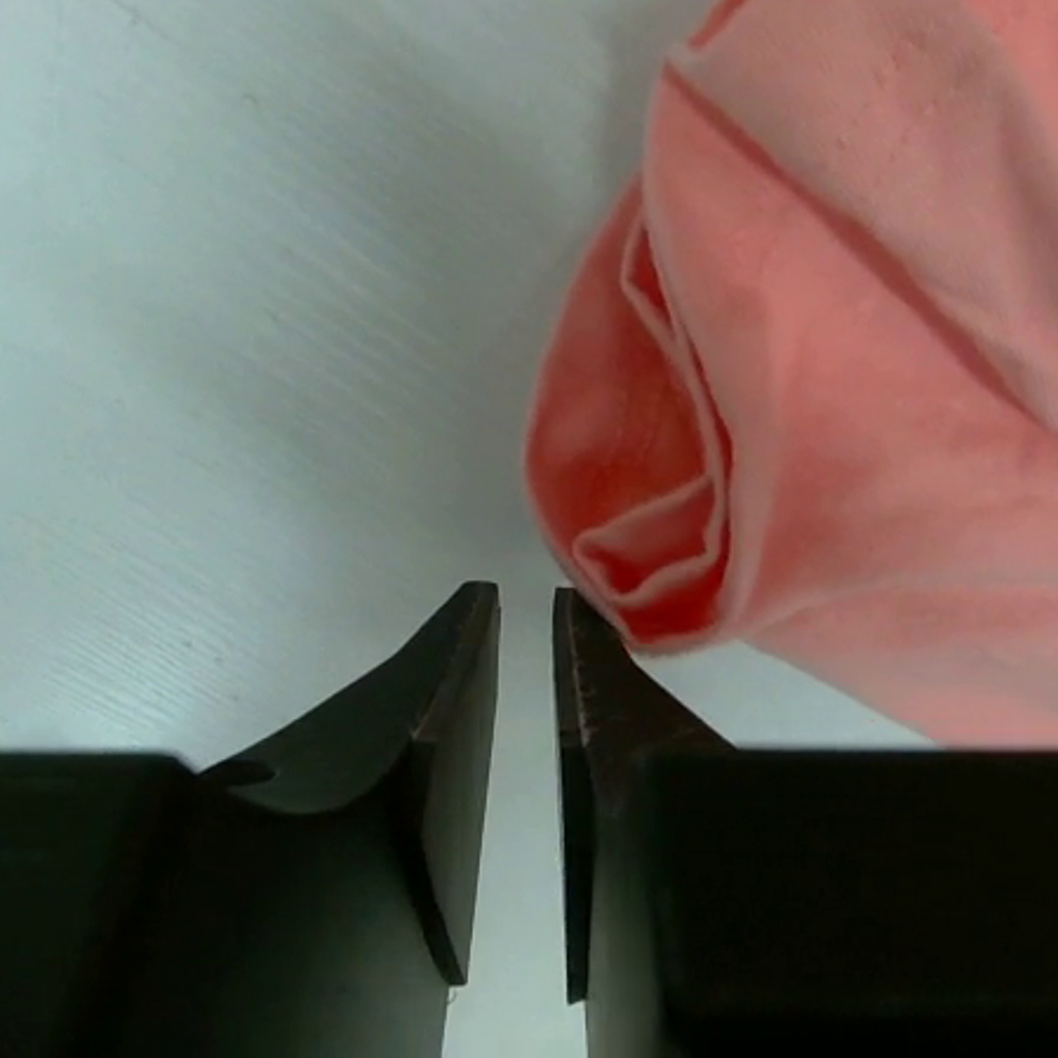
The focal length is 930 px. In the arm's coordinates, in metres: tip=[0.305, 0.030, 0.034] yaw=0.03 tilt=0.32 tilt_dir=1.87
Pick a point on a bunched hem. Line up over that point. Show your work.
Bunched hem: at (645, 520)
Where the gripper would land: (540, 516)
Offset right in the image ~ 0.018 m
Offset up in the image ~ 0.014 m
Image right, in the arm's axes = (cos(yaw), sin(yaw)) = (cos(0.03), sin(0.03)) = (1.000, 0.030)
Image up, in the arm's axes = (-sin(yaw), cos(yaw)) = (-0.030, 1.000)
Move = offset right * image right + offset up * image up = 0.018 * (1.000, 0.030) + 0.014 * (-0.030, 1.000) = (0.018, 0.015) m
New position = tip + move = (0.305, 0.030) + (0.018, 0.015) = (0.323, 0.045) m
Length of the move = sqrt(0.018**2 + 0.015**2) = 0.023 m
Lined up already (within 0.02 m)? 0.023 >= 0.02, so no
